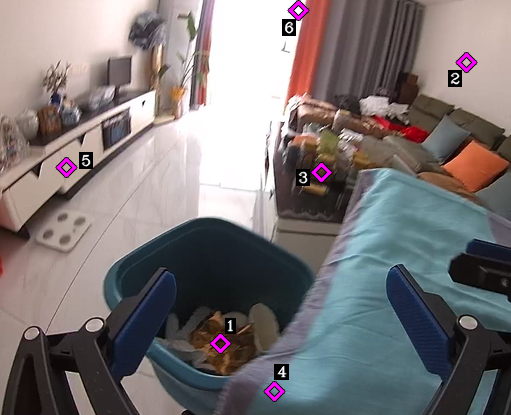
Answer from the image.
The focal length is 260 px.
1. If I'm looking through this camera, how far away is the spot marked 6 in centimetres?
274 centimetres
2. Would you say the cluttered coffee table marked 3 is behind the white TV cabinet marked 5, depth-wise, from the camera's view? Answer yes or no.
no
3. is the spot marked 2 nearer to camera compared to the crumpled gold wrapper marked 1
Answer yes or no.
no
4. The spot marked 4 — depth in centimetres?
13 centimetres
